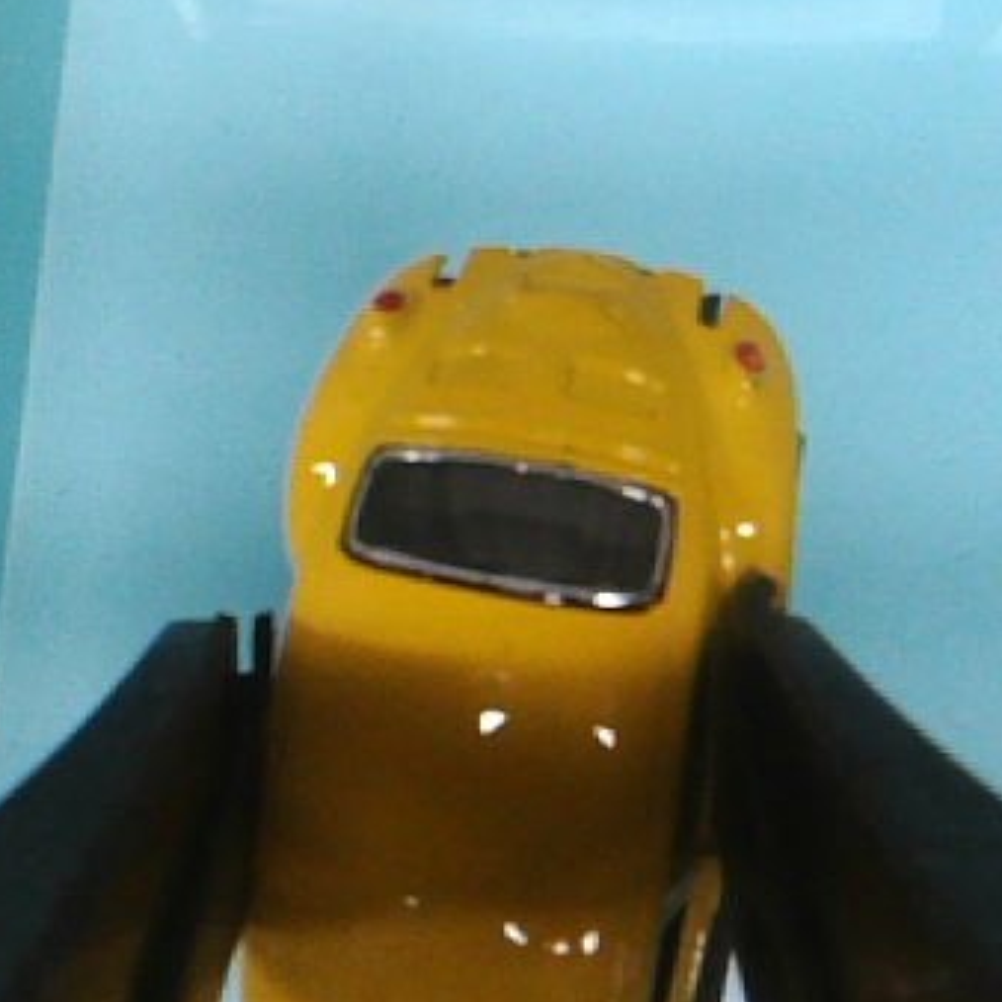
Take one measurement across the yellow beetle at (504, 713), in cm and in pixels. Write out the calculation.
Real span ≈ 3.2 cm
Edges: (278, 689), (691, 733)
Span in the image = √((691 − 278)² + (733 − 689)²) = 415 px
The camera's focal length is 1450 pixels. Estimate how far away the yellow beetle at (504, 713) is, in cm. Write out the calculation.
Distance from the camera = focal length × real span / span in the image = 1450 × 3.2 / 415 = 11.2 cm
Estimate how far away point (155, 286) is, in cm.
29.1
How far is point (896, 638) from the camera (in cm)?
27.0
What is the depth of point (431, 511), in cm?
11.4
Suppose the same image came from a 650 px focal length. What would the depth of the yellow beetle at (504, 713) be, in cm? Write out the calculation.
Distance from the camera = focal length × real span / span in the image = 650 × 3.2 / 415 = 5.0 cm
